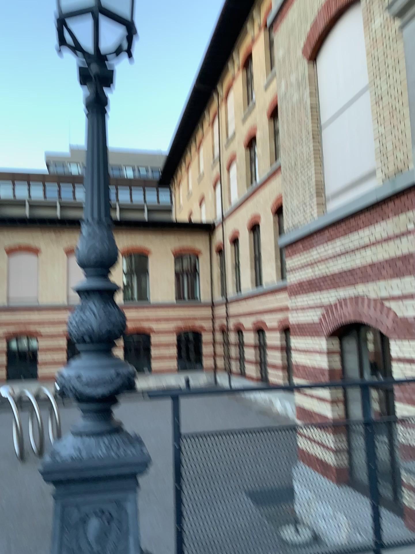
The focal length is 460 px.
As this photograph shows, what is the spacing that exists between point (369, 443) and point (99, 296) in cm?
167

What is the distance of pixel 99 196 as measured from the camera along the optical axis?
236 centimetres

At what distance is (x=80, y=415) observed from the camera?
85.2 inches

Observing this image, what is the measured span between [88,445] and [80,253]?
935 mm

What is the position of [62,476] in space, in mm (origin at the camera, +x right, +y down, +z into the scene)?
(-625, 889, 1990)

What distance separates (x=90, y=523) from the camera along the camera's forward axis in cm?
200

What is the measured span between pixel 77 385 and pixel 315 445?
1326mm

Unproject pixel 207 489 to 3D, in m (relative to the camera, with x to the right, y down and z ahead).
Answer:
(0.00, 1.10, 2.31)

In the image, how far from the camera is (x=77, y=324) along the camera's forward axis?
2.20 m

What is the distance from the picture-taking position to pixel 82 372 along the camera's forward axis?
6.98 feet

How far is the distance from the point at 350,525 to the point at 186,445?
0.99 m

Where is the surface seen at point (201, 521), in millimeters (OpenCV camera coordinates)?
(-27, 1230, 2252)

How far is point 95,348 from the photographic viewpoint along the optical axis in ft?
7.18

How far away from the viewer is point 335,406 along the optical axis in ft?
8.38

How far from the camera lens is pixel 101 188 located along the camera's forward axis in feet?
7.78

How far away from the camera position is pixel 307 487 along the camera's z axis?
8.03ft
